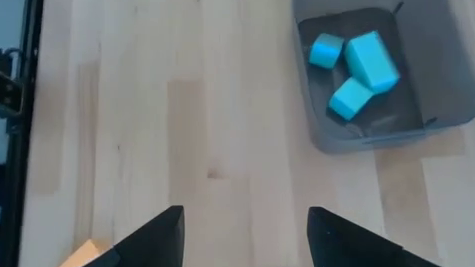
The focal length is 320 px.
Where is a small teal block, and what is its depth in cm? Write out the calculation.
Location: (352, 95)
Edge pixels: (337, 112), (362, 85)
Apparent span = sqrt((362 - 337)**2 + (112 - 85)**2) = 37 px
Real span ~ 3.8 cm
Distance = focal length * real span / apparent span = 320 * 3.8 / 37 = 32.9 cm
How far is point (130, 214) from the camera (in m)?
0.39
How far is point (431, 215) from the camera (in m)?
0.34
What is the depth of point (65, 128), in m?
0.43
